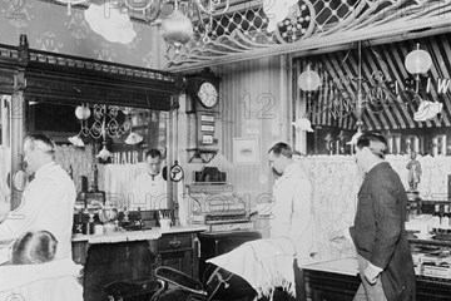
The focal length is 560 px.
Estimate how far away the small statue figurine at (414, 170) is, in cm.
496.5
